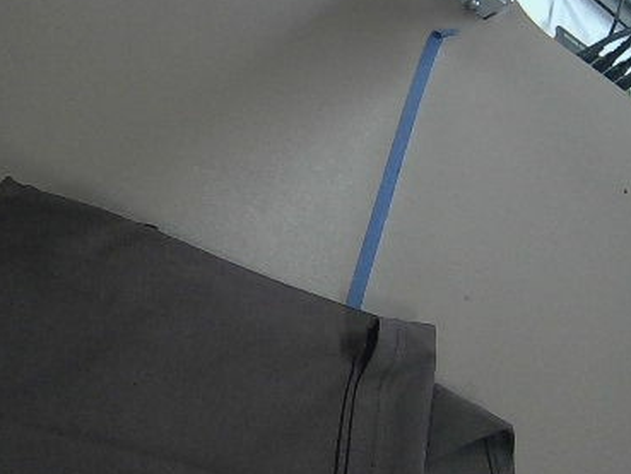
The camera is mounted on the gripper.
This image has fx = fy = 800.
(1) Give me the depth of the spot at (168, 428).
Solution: 0.377 m
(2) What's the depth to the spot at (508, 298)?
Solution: 0.512 m
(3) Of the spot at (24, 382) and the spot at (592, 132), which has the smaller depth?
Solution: the spot at (24, 382)
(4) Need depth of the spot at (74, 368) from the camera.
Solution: 0.360 m
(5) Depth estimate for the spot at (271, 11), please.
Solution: 0.464 m
